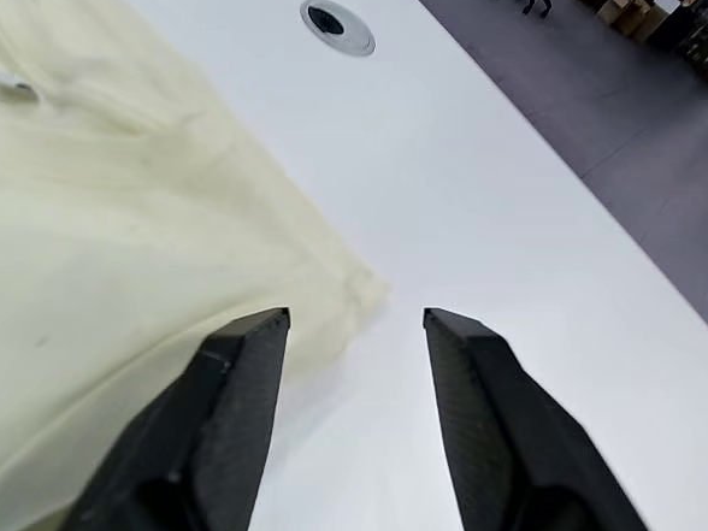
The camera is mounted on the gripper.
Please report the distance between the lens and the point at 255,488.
74 mm
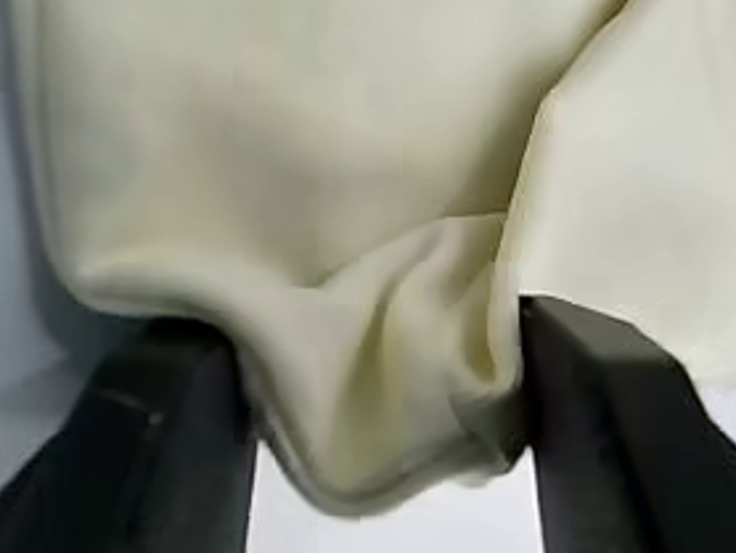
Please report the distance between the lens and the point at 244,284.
82 mm
